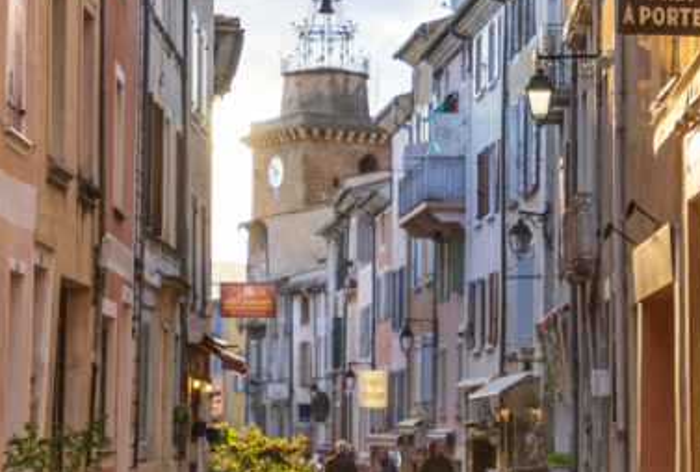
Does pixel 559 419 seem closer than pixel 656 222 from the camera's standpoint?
No

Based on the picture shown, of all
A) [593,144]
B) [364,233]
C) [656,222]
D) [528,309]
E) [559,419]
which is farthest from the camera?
[364,233]

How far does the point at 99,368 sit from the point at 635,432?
6.67 m

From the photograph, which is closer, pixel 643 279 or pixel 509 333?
pixel 643 279

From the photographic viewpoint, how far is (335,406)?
6859 cm

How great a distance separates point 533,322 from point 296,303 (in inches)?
1651

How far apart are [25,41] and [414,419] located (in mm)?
34313

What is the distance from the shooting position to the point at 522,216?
115 ft

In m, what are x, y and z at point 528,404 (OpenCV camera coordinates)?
(3.37, 3.17, 33.66)

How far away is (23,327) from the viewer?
56.9 feet

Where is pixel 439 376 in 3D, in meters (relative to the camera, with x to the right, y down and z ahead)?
(2.37, 3.73, 47.48)

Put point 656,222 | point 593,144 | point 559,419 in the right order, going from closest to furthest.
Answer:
point 656,222
point 593,144
point 559,419

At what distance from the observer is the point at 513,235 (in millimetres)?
31090

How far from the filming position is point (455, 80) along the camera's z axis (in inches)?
1879

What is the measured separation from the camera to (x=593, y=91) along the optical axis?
2395 cm

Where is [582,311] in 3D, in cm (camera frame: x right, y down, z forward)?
(340, 110, 2613)

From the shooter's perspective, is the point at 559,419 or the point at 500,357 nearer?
the point at 559,419

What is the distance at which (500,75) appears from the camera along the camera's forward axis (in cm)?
4077

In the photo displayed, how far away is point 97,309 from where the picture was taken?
21.3m

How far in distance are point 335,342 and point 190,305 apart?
35693mm

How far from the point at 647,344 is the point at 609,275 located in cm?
356

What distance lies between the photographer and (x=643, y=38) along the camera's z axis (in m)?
18.8

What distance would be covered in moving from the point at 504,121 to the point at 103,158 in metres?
19.0
